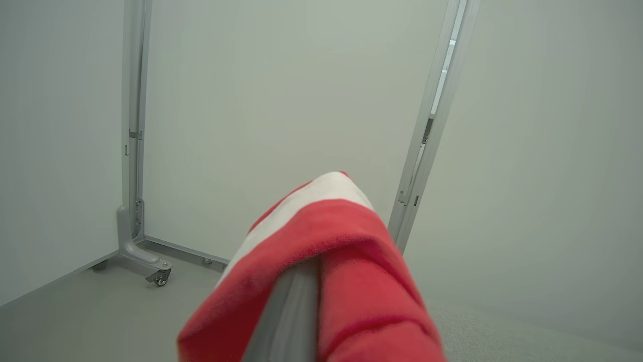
Distance between the spot at (477, 35) and the spot at (105, 174) please
Use centimetres.
=> about 120.0 cm
Distance between the spot at (394, 216) and the spot at (145, 206) please
Use centimetres.
=> about 96.6 cm
Distance between the spot at (317, 139) and the spot at (577, 146) please
Use centimetres.
=> about 76.4 cm
Tell me how far into the scene the spot at (429, 151) sits, measured from the camera. Use centimetres.
=> about 76.0 cm
Depth estimate for the spot at (317, 139), please. Use centimetres.
=> about 81.5 cm
